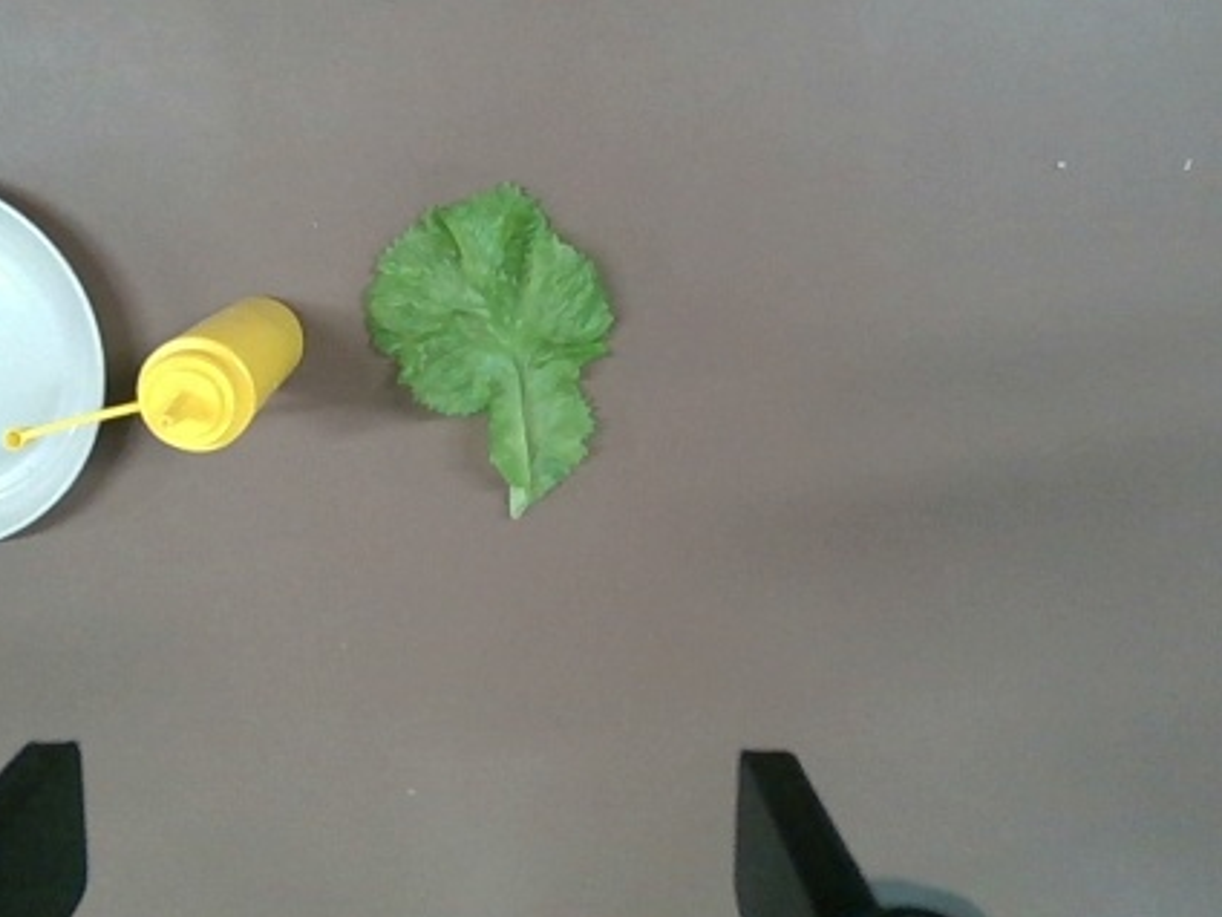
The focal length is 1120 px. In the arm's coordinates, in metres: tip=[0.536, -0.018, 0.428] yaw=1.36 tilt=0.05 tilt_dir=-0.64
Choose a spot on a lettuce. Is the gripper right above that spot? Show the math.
Lettuce: at (488, 324)
Going straight down, the gripper lands at: (480, 362)
Offset right in the image ≈ 0.005 m
Offset up in the image ≈ 0.019 m
Image right, in the arm's axes = (cos(yaw), sin(yaw)) = (cos(1.36), sin(1.36)) = (0.209, 0.978)
Image up, in the arm's axes = (-sin(yaw), cos(yaw)) = (-0.978, 0.209)
Move = offset right · image right + offset up · image up = 0.005 · (0.209, 0.978) + 0.019 · (-0.978, 0.209) = (-0.018, 0.009) m
New position = tip + move = (0.536, -0.018) + (-0.018, 0.009) = (0.518, -0.009) m
Distance to move = √((-0.018)² + 0.009²) = 0.02012 m
Lined up (within 0.02 m)? 0.02012 ≥ 0.02, so no
